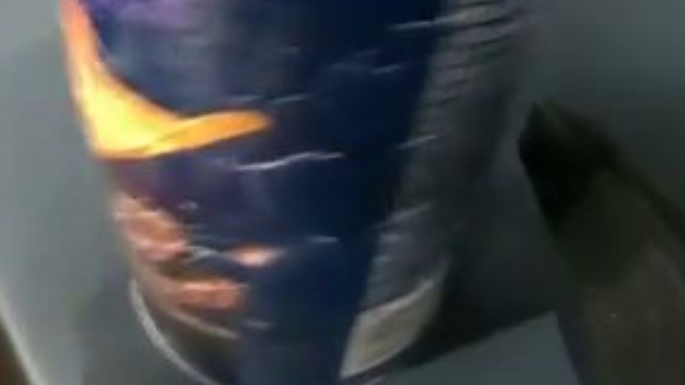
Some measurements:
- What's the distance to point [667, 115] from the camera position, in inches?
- 8.4 in
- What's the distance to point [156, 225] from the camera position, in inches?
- 4.3 in
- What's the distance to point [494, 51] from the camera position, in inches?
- 3.3 in
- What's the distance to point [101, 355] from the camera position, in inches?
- 6.6 in
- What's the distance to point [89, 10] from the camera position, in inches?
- 3.0 in
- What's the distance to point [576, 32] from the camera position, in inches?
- 8.9 in
